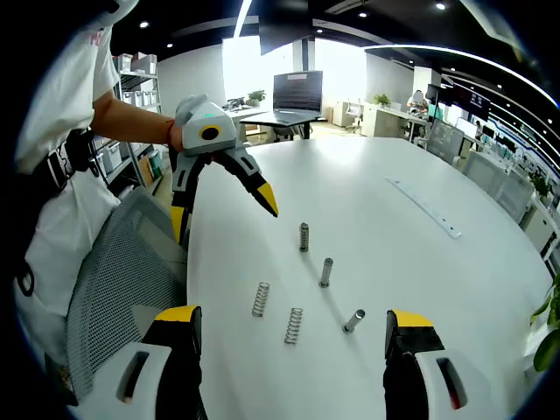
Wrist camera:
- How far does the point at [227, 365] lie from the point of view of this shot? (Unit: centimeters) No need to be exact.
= 18
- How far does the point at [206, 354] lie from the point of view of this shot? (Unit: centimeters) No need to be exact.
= 18
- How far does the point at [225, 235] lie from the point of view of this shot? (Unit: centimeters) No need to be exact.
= 35
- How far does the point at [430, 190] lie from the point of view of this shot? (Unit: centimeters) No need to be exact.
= 48
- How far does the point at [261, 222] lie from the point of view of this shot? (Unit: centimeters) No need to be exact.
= 38
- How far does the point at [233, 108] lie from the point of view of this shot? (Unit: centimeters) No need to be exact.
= 242
